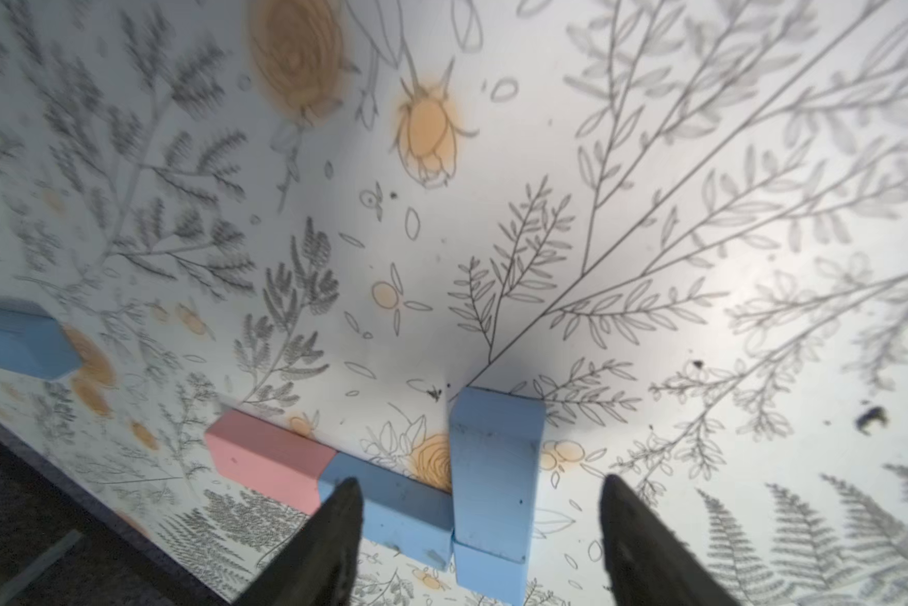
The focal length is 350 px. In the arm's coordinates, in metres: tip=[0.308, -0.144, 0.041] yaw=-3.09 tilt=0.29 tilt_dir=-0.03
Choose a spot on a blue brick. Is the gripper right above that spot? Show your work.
Blue brick: pixel (496, 421)
Going straight down, the gripper lands at: (487, 453)
Gap right in the image ≈ 0.001 m
Gap up in the image ≈ 0.009 m
Image right, in the arm's axes = (cos(yaw), sin(yaw)) = (cos(-3.09), sin(-3.09)) = (-0.999, -0.052)
Image up, in the arm's axes = (-sin(yaw), cos(yaw)) = (0.052, -0.999)
Move = gap right × image right + gap up × image up = 0.001 × (-0.999, -0.052) + 0.009 × (0.052, -0.999) = (-0.001, -0.009) m
Target = tip + move = (0.308, -0.144) + (-0.001, -0.009) = (0.307, -0.153) m
Length of the move = √((-0.001)² + (-0.009)²) = 0.009 m
Lined up (within 0.02 m)? 0.009 < 0.02, so yes
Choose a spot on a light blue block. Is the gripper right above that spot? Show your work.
Light blue block: pixel (407, 510)
Going straight down, the gripper lands at: (487, 453)
Gap right in the image ≈ -0.034 m
Gap up in the image ≈ -0.047 m
Image right, in the arm's axes = (cos(yaw), sin(yaw)) = (cos(-3.09), sin(-3.09)) = (-0.999, -0.052)
Image up, in the arm's axes = (-sin(yaw), cos(yaw)) = (0.052, -0.999)
Move = gap right × image right + gap up × image up = -0.034 × (-0.999, -0.052) + (-0.047) × (0.052, -0.999) = (0.032, 0.049) m
Target = tip + move = (0.308, -0.144) + (0.032, 0.049) = (0.340, -0.095) m
Length of the move = √(0.032² + 0.049²) = 0.059 m
Lined up (within 0.02 m)? 0.059 ≥ 0.02, so no
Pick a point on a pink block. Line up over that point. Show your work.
Pink block: pixel (273, 460)
Going straight down, the gripper lands at: (487, 453)
Gap right in the image ≈ -0.096 m
Gap up in the image ≈ -0.038 m
Image right, in the arm's axes = (cos(yaw), sin(yaw)) = (cos(-3.09), sin(-3.09)) = (-0.999, -0.052)
Image up, in the arm's axes = (-sin(yaw), cos(yaw)) = (0.052, -0.999)
Move = gap right × image right + gap up × image up = -0.096 × (-0.999, -0.052) + (-0.038) × (0.052, -0.999) = (0.094, 0.043) m
Target = tip + move = (0.308, -0.144) + (0.094, 0.043) = (0.402, -0.101) m
Length of the move = √(0.094² + 0.043²) = 0.103 m
Lined up before the move (within 0.02 m)? 0.103 ≥ 0.02, so no
